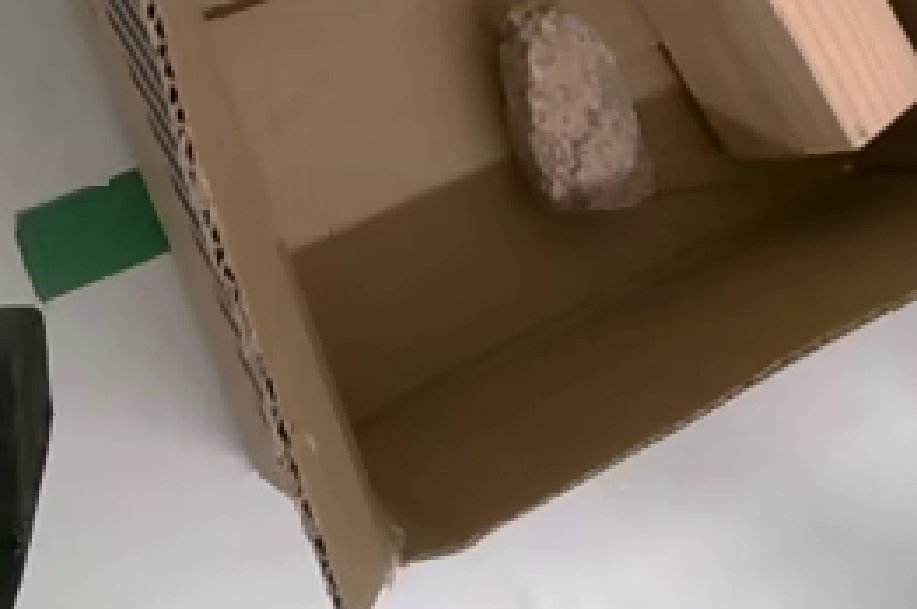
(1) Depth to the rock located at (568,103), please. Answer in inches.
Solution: 15.7 in
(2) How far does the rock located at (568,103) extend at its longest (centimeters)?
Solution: 6.3 cm
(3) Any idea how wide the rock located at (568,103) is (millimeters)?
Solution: 38 mm
